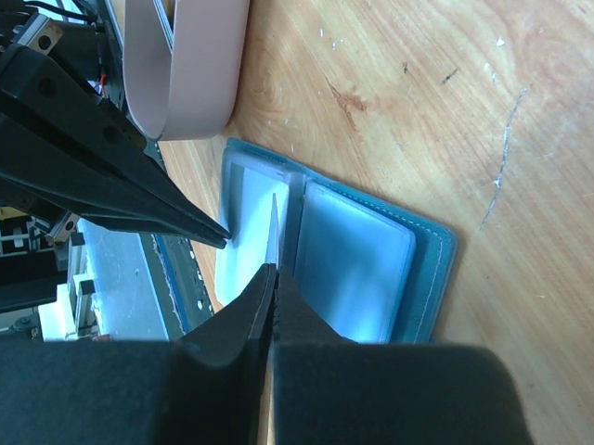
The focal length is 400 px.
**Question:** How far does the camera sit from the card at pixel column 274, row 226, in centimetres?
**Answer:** 19.1 centimetres

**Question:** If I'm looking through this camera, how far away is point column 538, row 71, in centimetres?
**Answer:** 10.7 centimetres

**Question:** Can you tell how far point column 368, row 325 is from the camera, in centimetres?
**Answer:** 15.7 centimetres

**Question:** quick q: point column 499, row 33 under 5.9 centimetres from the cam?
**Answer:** no

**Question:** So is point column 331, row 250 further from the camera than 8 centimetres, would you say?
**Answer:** yes

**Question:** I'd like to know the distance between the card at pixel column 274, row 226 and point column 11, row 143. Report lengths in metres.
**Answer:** 0.113 metres

